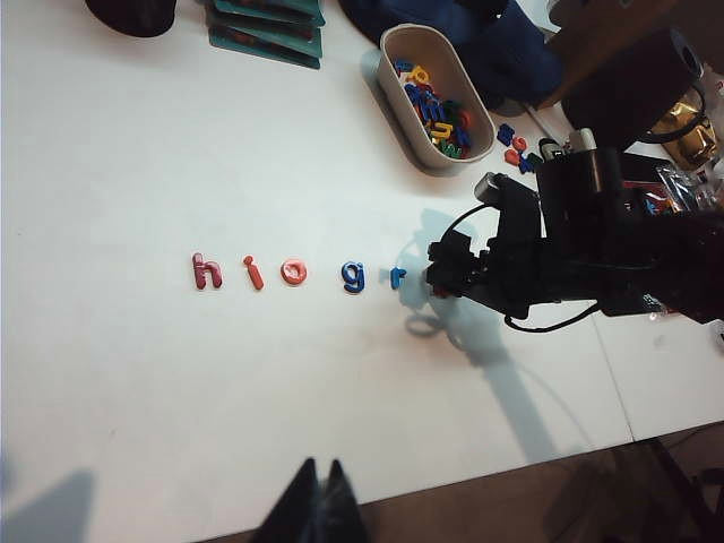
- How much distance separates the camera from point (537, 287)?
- 43.3 cm
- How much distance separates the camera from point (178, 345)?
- 41.8 cm
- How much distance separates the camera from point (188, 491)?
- 38.1 cm
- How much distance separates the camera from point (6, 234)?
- 39.0 cm
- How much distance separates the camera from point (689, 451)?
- 172.0 cm
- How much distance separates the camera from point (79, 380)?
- 37.6 cm
